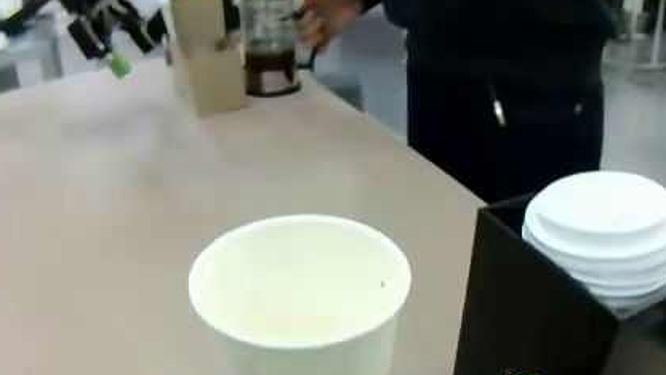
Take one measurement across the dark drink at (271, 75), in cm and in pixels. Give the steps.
Real size ≈ 6.5 cm
Edge pixels: (270, 55), (273, 95)
Apparent size = √((273 − 270)² + (95 − 55)²) = 40 px
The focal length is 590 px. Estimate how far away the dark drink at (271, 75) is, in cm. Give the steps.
Distance = focal length × real size / apparent size = 590 × 6.5 / 40 = 95.9 cm
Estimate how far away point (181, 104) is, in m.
0.90
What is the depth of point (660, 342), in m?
0.27
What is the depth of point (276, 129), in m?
0.79
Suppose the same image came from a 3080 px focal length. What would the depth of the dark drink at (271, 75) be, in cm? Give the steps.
Distance = focal length × real size / apparent size = 3080 × 6.5 / 40 = 500.5 cm
